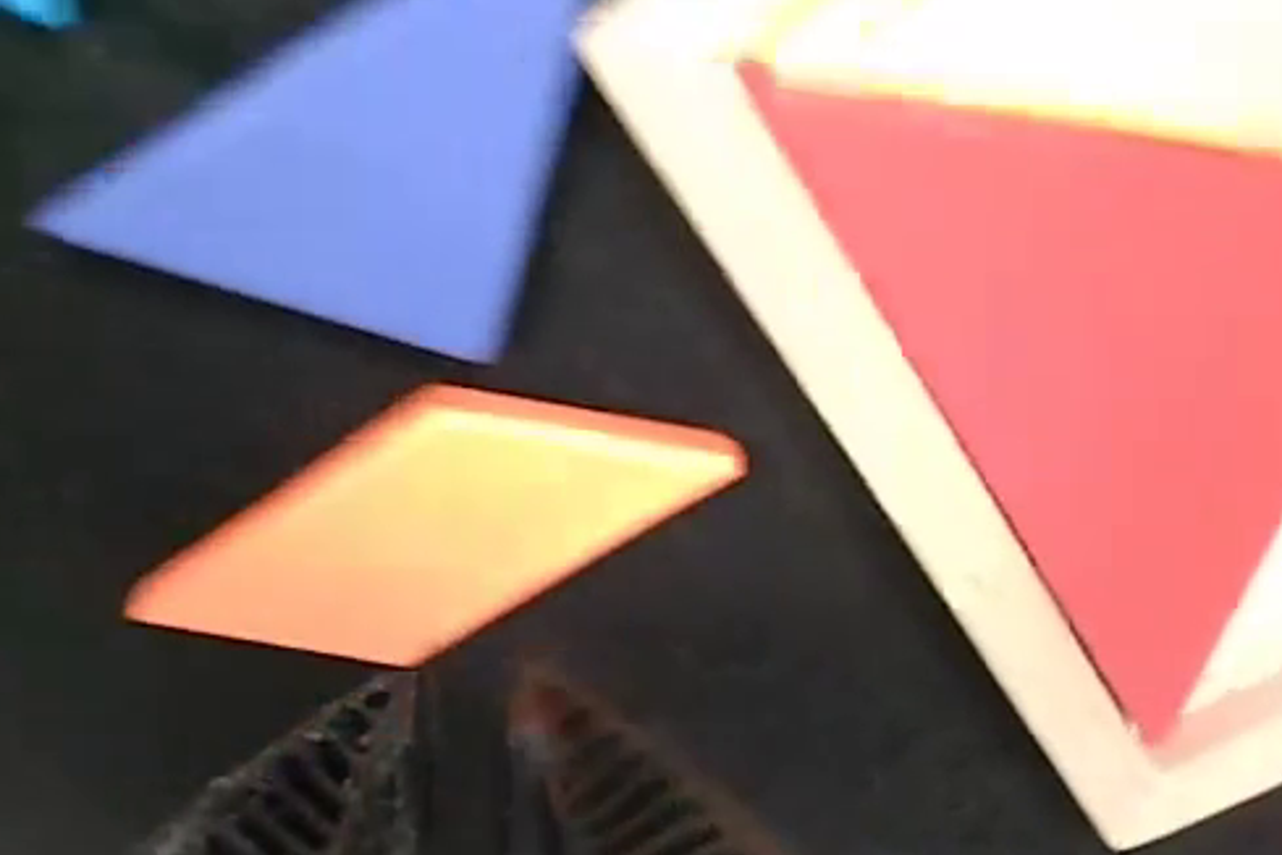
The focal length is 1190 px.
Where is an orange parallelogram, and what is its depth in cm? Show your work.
Pixel: (433, 520)
Endpoints: (371, 422), (486, 622)
Size in the image = √((486 − 371)² + (622 − 422)²) = 231 px
Actual size ≈ 2.9 cm
Distance from the camera = focal length × actual size ÷ size in the image = 1190 × 2.9 ÷ 231 = 14.9 cm
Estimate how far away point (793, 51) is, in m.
0.112
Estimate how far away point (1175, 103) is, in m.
0.115
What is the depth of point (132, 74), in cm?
12.0
